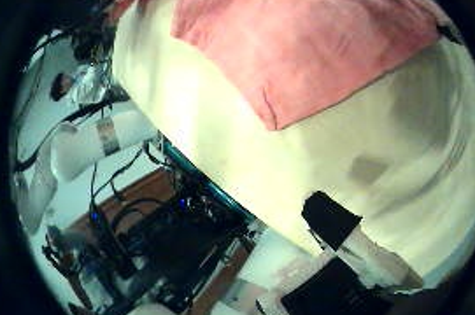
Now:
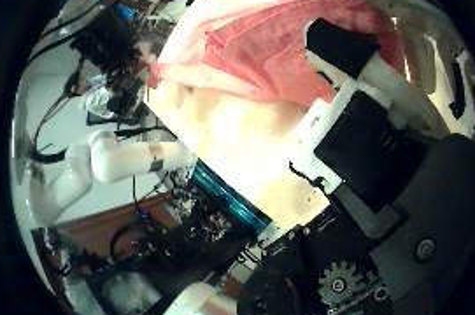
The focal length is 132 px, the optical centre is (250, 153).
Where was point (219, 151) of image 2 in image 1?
[167, 111]
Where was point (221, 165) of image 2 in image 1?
[173, 132]
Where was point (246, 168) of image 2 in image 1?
[201, 135]
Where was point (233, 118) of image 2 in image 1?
[172, 50]
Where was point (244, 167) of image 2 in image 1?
[198, 132]
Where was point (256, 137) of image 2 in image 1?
[204, 70]
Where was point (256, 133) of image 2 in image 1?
[203, 63]
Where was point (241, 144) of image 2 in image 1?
[185, 91]
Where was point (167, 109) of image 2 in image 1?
[124, 74]
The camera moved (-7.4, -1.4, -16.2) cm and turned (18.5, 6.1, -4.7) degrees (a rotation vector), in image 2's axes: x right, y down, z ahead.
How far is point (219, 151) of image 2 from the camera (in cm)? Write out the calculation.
In image 1: (167, 111)
Lens distortion: too large to triangulate
Depth by eye ≈ 35.6 cm
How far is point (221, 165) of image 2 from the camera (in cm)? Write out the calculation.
In image 1: (173, 132)
Lens distortion: too large to triangulate
Depth by eye ≈ 35.8 cm
